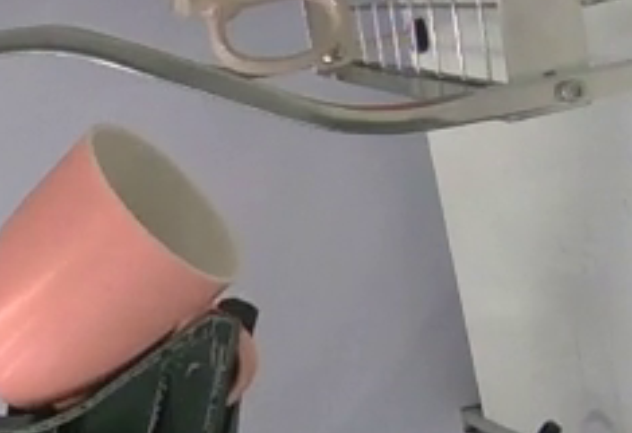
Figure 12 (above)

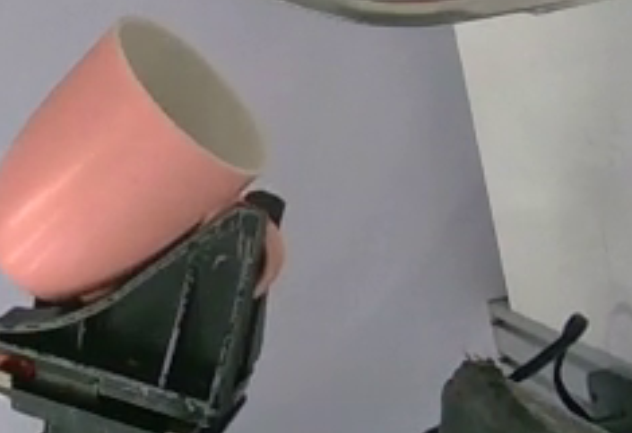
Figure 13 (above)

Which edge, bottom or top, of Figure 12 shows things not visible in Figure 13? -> top
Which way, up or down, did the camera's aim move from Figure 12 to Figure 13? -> down
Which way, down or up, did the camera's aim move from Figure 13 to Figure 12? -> up
